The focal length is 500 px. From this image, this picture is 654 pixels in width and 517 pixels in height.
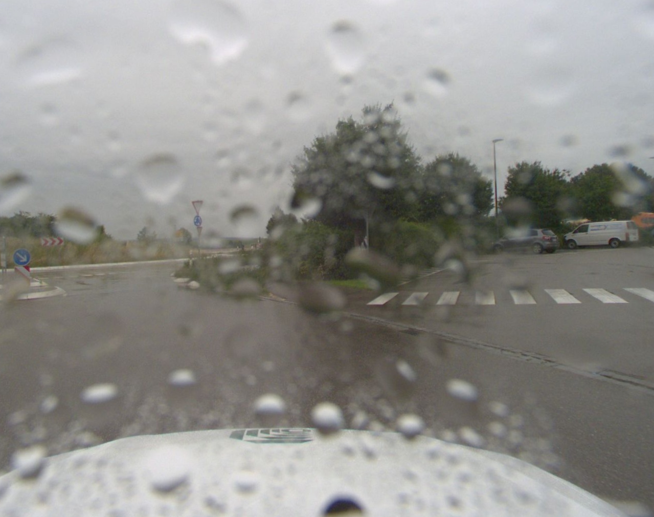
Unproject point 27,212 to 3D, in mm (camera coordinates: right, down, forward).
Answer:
(-30830, -4605, 47245)

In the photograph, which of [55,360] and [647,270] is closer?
[55,360]

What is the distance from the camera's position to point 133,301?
14.4 meters

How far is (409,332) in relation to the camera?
28.3 feet

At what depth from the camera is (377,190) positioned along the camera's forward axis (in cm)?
1704

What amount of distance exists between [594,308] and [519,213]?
3326 cm

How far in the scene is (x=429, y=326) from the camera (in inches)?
348

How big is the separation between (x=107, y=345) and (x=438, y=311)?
6397 millimetres

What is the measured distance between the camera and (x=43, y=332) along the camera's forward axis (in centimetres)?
902

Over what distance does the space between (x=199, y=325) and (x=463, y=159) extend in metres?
32.8

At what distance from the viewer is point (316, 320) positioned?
10.0 meters

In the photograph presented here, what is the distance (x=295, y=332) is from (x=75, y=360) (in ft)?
11.6

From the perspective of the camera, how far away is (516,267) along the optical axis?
63.6 feet

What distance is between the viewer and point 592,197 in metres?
43.9

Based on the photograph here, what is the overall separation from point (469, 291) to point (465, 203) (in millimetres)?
23993

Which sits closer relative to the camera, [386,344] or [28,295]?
[386,344]

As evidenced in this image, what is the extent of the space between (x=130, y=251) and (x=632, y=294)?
3629 centimetres

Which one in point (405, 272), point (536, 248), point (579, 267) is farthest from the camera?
point (536, 248)

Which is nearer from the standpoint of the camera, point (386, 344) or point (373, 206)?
point (386, 344)

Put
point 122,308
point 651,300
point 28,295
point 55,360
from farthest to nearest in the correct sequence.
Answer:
point 28,295
point 122,308
point 651,300
point 55,360

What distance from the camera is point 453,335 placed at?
8.19 meters

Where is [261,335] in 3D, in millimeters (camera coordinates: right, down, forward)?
(-1163, 1295, 8419)

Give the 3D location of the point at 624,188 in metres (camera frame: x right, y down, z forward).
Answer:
(23.47, -5.62, 43.18)
